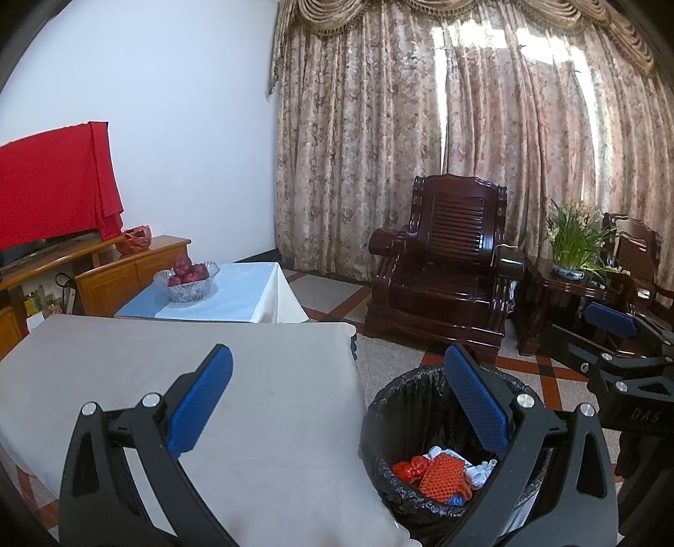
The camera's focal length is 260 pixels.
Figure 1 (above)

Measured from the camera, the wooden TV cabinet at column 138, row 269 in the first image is 116 centimetres away.
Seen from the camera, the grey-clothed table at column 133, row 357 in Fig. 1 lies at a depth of 48 centimetres.
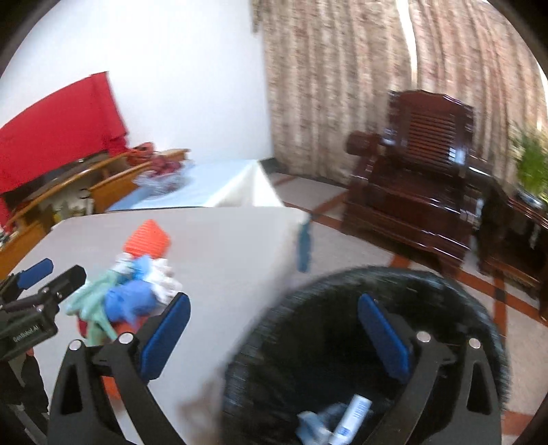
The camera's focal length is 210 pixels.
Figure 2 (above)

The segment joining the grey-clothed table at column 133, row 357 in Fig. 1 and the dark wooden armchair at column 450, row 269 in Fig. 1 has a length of 179 centimetres.
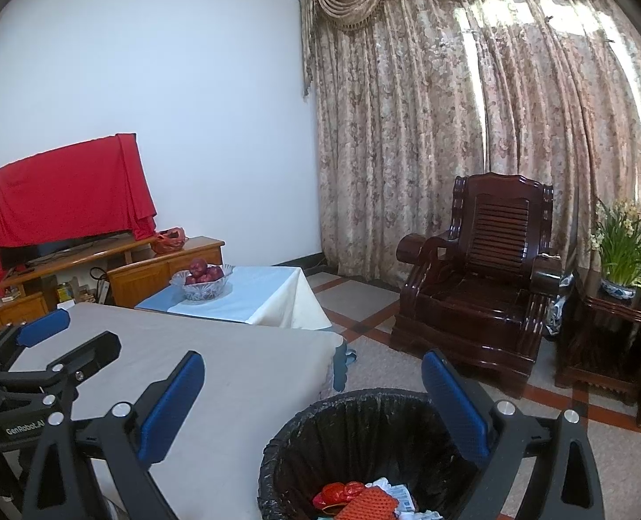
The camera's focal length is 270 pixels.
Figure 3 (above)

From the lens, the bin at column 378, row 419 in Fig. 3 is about 41 centimetres away.
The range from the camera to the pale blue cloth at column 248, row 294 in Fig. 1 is 87 centimetres.
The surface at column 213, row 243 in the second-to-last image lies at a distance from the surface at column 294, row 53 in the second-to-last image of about 230 centimetres.
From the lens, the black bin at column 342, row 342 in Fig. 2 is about 29 centimetres away.
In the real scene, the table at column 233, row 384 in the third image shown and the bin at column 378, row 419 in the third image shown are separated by 31 centimetres, point to point.
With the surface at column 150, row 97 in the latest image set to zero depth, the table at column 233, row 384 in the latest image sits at -101 centimetres.
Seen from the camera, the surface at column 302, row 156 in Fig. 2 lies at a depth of 226 centimetres.
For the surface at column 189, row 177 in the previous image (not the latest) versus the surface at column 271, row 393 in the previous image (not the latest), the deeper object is the surface at column 189, row 177 in the previous image (not the latest).
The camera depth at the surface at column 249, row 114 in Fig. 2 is 218 centimetres.
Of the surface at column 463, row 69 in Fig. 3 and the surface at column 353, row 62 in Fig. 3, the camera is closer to the surface at column 463, row 69 in Fig. 3.
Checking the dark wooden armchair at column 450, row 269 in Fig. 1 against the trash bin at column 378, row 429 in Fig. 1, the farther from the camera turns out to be the dark wooden armchair.
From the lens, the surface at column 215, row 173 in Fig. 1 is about 197 centimetres away.
